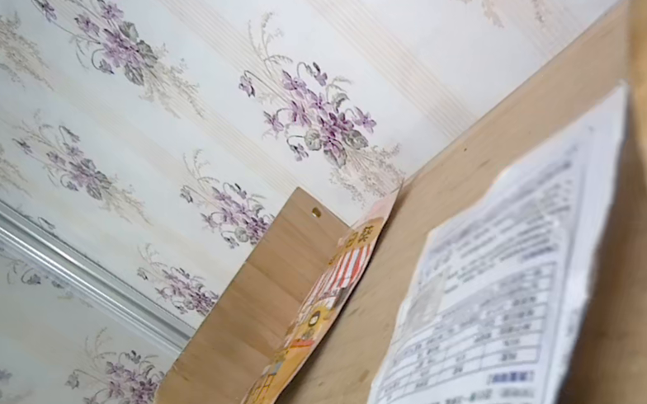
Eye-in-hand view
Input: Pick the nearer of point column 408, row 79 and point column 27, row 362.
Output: point column 408, row 79
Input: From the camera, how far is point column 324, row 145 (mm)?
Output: 602
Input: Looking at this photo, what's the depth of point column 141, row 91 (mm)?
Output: 676
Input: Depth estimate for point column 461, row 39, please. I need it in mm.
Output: 457
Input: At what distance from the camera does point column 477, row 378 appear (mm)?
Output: 115
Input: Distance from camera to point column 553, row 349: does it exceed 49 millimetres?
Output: yes
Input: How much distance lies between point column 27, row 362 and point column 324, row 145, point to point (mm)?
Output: 578
